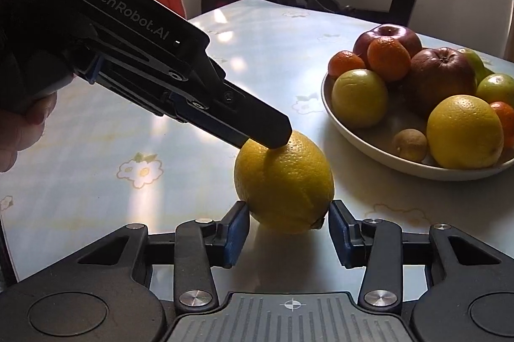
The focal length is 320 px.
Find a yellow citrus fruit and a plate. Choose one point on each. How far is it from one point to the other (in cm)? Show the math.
Yellow citrus fruit: at (285, 184), depth: about 12.7 cm
Plate: at (386, 129), depth: about 25.2 cm
Difference across the image: about 8.5 cm
Depth difference = 25.2 - 12.7 = 12.5 cm
Distance = sqrt(difference across the image^2 + depth difference^2) = sqrt(8.5^2 + 12.5^2) = 15.1 cm
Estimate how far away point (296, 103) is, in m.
0.300
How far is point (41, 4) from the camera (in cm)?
8.3
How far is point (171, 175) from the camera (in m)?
0.234
